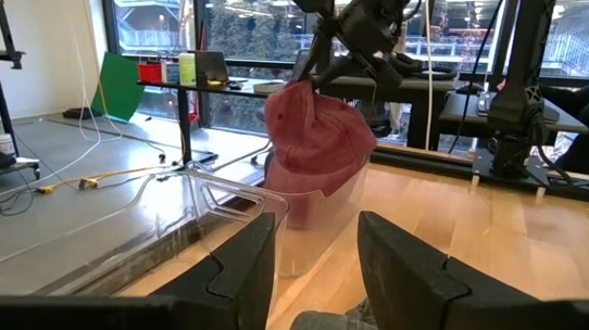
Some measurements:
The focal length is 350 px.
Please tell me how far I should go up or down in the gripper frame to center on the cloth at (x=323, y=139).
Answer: 0.064 metres down.
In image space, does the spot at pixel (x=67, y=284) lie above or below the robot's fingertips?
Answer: Below.
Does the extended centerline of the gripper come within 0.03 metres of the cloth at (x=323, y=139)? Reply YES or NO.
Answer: NO.
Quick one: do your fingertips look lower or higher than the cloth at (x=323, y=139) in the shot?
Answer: Lower.
